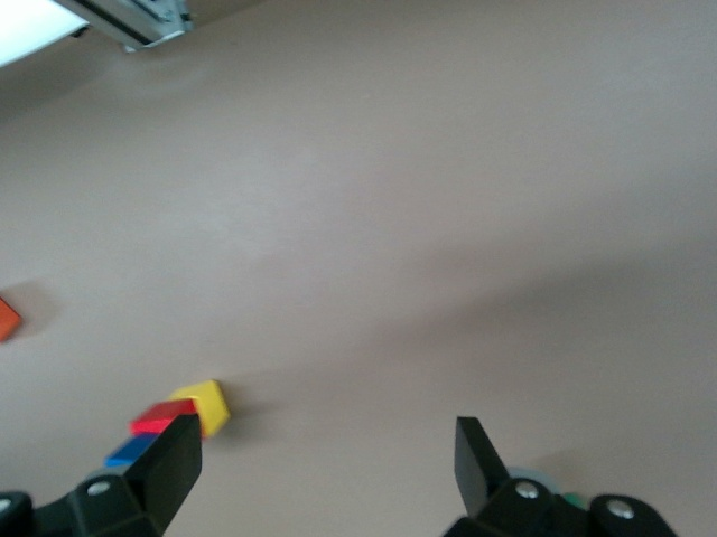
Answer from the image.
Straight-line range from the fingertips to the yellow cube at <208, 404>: 387 millimeters.
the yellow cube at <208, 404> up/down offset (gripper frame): 134 millimeters down.
